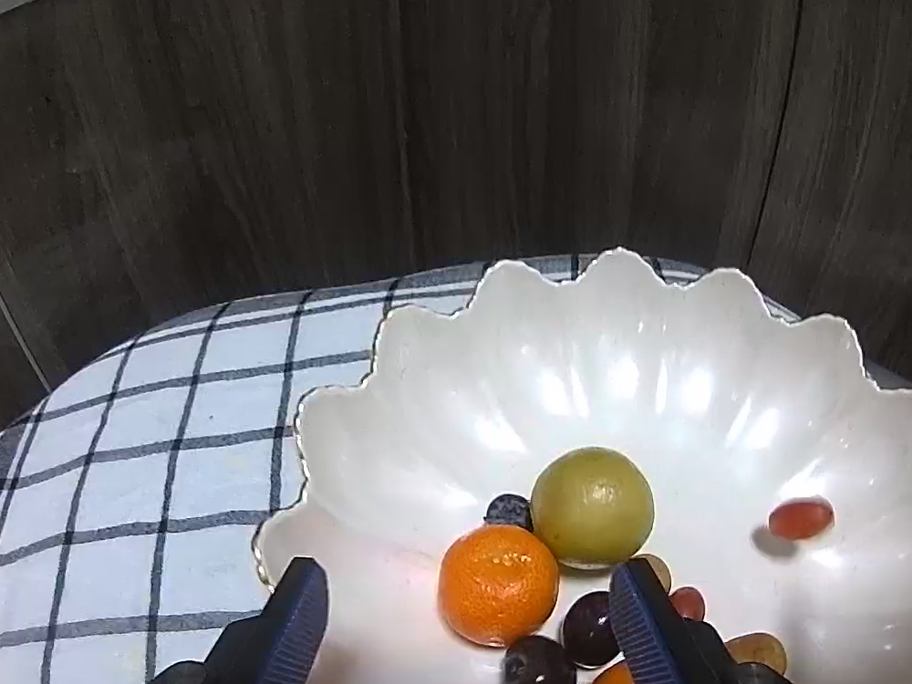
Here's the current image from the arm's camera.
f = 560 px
<question>What distance is the red grape from the camera at? A rough figure will do.</question>
<answer>20 centimeters</answer>
<question>What distance is the orange from the camera at? A rough figure will do.</question>
<answer>19 centimeters</answer>
<question>What distance is the white scalloped bowl from the camera at? A rough figure will do.</question>
<answer>28 centimeters</answer>
<question>What distance is the checked cloth from the camera at? A rough figure will do.</question>
<answer>27 centimeters</answer>
<question>What distance is the green fruit from the camera at? A rough figure will do.</question>
<answer>20 centimeters</answer>
<question>What distance is the blueberry from the camera at? A rough figure will do.</question>
<answer>23 centimeters</answer>
<question>Do you know how wide the green fruit is? A rough figure will do.</question>
<answer>5 centimeters</answer>
